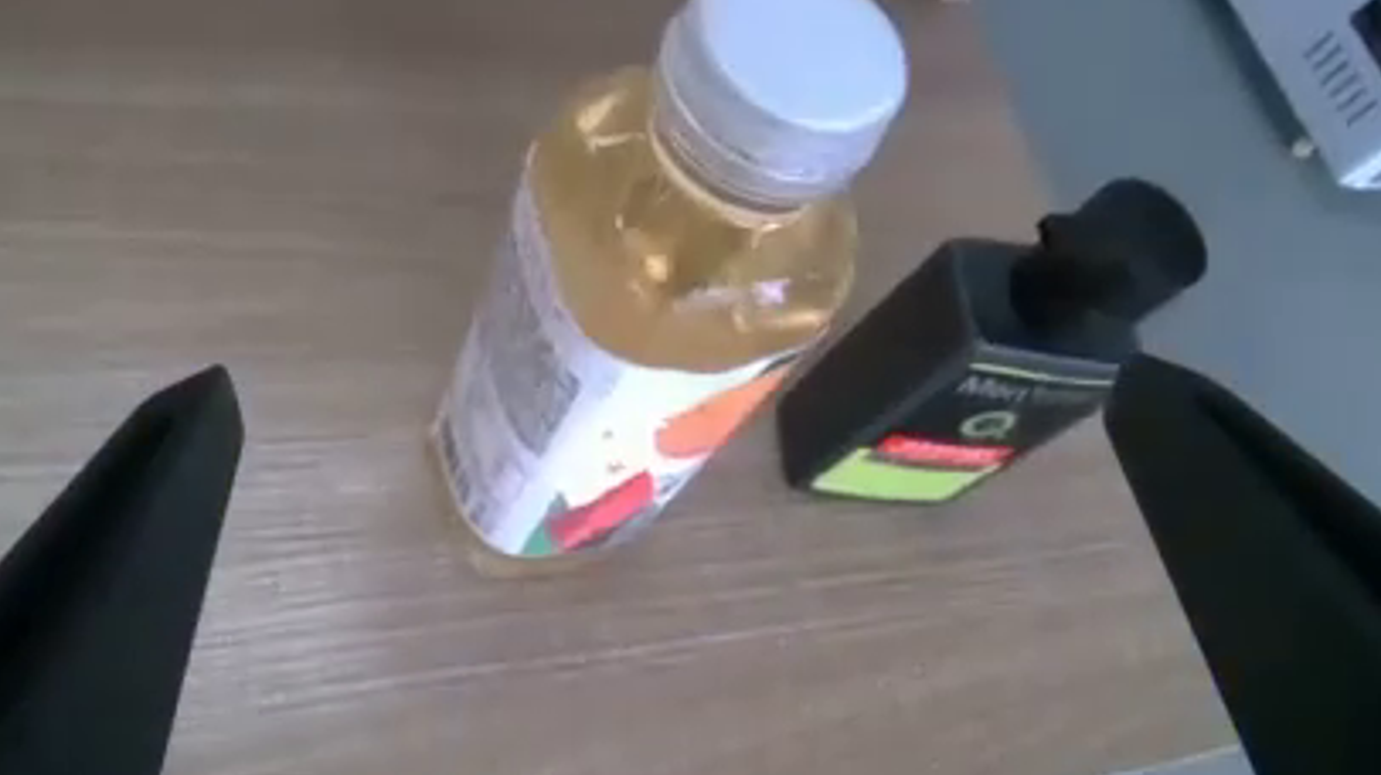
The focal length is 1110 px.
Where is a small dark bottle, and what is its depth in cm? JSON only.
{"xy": [967, 372], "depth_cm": 29.8}
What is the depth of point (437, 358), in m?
0.350
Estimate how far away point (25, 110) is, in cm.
33.7
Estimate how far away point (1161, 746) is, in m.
0.381
